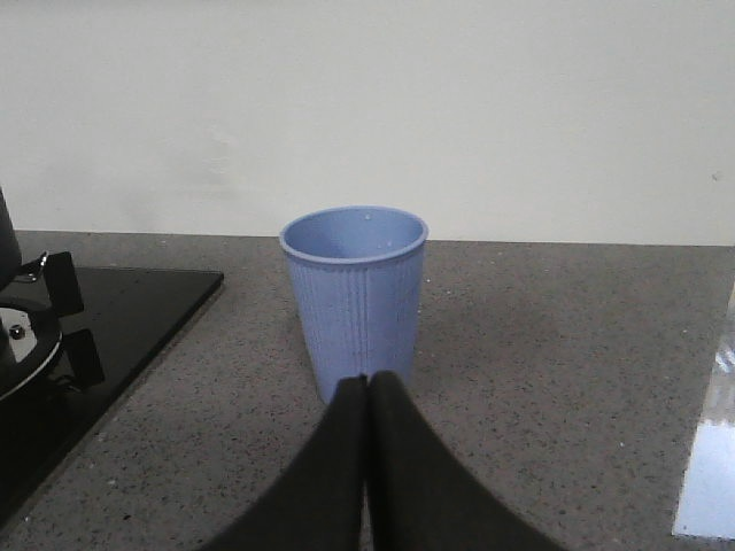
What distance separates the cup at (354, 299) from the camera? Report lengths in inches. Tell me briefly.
The camera sees the cup at (354, 299) at a depth of 11.1 in.

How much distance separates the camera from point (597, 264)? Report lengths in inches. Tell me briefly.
In this image, the depth of point (597, 264) is roughly 19.7 in.

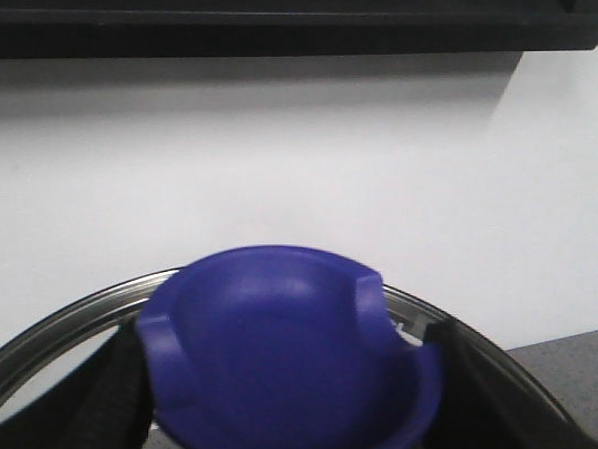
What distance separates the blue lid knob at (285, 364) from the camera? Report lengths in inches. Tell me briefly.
The camera sees the blue lid knob at (285, 364) at a depth of 4.5 in.

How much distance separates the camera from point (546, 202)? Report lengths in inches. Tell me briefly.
In this image, the depth of point (546, 202) is roughly 19.2 in.

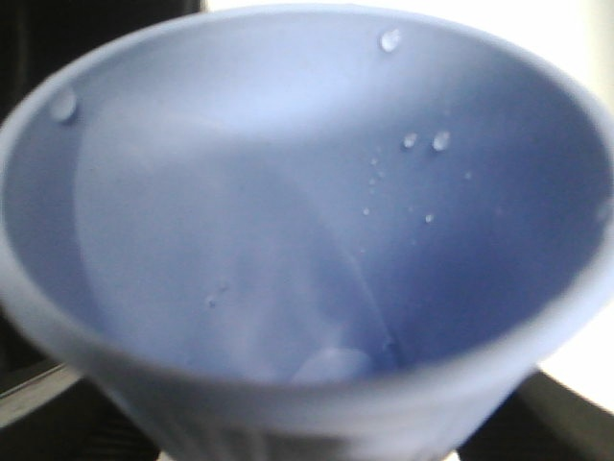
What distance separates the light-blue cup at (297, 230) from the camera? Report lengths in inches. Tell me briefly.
The camera sees the light-blue cup at (297, 230) at a depth of 5.4 in.

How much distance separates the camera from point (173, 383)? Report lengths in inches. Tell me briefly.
In this image, the depth of point (173, 383) is roughly 2.3 in.

